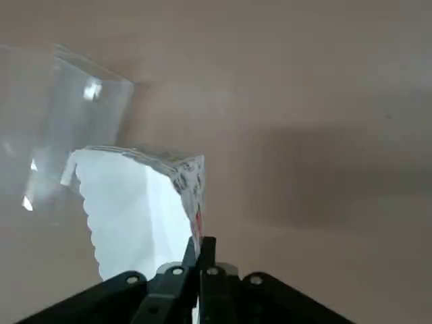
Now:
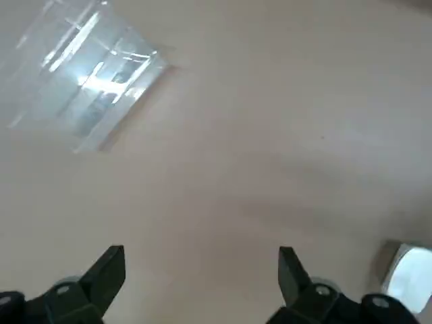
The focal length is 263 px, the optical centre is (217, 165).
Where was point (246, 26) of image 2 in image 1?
out of view
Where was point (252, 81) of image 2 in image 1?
[243, 64]
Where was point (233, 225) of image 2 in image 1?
[273, 271]
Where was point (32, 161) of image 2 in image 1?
[41, 229]
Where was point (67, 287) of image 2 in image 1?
on the gripper
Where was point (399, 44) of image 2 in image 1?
out of view
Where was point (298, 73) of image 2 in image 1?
[312, 25]
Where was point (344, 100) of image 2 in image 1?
[411, 40]
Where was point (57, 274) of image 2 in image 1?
out of view
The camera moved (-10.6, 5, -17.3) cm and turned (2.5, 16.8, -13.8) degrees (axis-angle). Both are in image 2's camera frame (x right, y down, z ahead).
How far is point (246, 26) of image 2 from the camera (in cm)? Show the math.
Match in image 1: out of view, so can't triangulate
Depth by eye ≈ 50.0 cm
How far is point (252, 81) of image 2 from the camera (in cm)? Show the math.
Match in image 1: (243, 64)
Lens distortion: small
Without the rotation = (243, 64) rotated by (-2.5, -16.8, 13.8) degrees = (188, 77)
Disparity in x = 188 - 252 = -64 px
Pixels from centre = 188 - 217 = -29 px
Depth = (focal length · move right - pixels from centre · move ahead) / disparity = (263 · (-10.6) - (-29) · (-17.3)) / (-64) = (-2787.8 - 501.7) / (-64) = -3289.5 / (-64) = 51.4 cm
